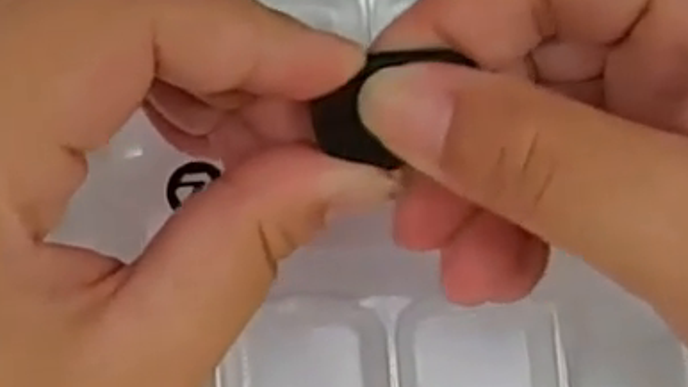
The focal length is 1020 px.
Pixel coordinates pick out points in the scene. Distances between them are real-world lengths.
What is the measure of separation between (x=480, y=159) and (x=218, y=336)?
49 millimetres

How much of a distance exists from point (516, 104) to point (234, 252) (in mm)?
49

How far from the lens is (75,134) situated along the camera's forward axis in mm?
130

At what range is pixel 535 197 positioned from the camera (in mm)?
148

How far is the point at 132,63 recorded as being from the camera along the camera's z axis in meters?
0.132

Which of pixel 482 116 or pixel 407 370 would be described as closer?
pixel 482 116

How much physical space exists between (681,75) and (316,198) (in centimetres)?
6.0

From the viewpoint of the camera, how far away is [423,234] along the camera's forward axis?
0.175 metres

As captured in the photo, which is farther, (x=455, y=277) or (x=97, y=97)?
(x=455, y=277)

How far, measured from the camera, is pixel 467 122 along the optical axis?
15.3 cm

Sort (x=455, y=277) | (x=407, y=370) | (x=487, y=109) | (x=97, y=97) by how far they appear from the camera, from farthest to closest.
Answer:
(x=407, y=370), (x=455, y=277), (x=487, y=109), (x=97, y=97)

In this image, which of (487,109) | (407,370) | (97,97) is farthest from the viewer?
(407,370)

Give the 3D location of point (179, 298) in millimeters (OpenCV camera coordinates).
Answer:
(-25, 16, 154)

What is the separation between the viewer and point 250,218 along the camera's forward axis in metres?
0.161

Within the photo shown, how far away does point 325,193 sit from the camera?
166 mm

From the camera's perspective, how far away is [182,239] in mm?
159

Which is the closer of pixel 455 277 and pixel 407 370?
pixel 455 277

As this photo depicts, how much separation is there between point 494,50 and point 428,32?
0.011 metres

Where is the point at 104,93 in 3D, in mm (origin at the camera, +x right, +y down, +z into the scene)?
(-31, -13, 131)

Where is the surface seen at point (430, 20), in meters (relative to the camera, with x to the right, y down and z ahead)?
(0.014, -0.028, 0.167)

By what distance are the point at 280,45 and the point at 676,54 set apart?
60 mm

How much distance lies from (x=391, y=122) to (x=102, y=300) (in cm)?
5.1

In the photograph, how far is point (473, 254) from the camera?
175 millimetres
